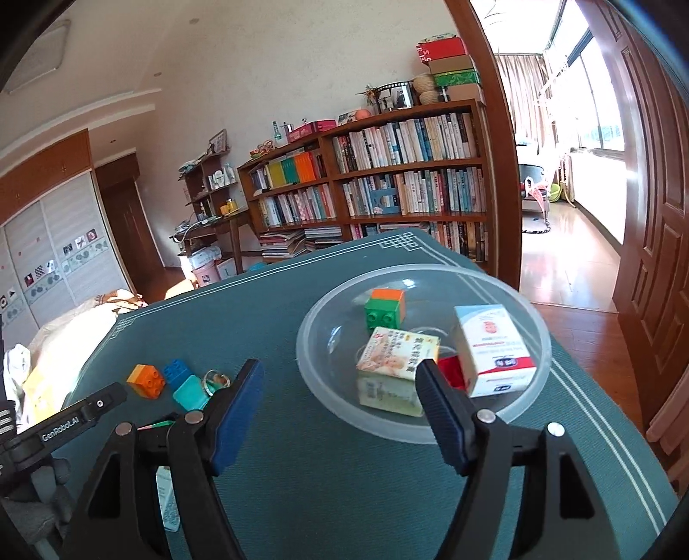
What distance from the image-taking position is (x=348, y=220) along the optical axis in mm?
1448

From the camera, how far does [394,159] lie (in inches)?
45.39

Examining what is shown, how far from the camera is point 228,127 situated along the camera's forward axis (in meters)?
1.798

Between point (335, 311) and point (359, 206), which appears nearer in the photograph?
point (335, 311)

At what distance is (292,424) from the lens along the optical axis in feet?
0.675

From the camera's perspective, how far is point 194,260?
2.418 metres

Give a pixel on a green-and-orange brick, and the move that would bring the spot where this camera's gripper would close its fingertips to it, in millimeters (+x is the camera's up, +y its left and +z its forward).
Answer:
(384,308), offset (23, -42, 121)

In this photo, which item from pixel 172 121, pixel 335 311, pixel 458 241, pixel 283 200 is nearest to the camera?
pixel 335 311

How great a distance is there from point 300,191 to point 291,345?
147.7cm

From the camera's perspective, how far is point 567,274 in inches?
55.99

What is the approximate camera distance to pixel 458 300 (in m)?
0.279

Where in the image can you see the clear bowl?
[315, 379]

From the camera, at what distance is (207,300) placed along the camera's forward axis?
0.468 m

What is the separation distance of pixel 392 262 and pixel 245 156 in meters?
1.993

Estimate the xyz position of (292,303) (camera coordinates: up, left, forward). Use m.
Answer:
(-0.014, 0.069, 0.382)

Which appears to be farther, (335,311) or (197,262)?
(197,262)

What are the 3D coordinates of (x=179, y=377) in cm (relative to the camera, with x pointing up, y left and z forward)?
(-9.8, 18.8, 26.0)

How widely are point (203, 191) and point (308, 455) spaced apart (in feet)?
8.687

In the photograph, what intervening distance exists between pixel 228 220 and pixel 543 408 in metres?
1.981
